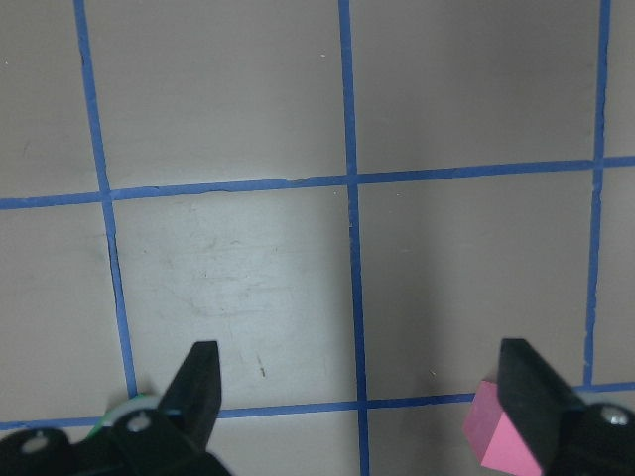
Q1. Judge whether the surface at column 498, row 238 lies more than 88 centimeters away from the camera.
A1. no

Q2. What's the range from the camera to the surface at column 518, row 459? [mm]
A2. 434

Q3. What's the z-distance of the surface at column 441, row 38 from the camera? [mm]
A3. 425

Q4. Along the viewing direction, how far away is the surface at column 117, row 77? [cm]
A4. 42.7

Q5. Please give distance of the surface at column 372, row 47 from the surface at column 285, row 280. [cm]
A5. 23.6

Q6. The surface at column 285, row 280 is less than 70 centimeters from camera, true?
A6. yes

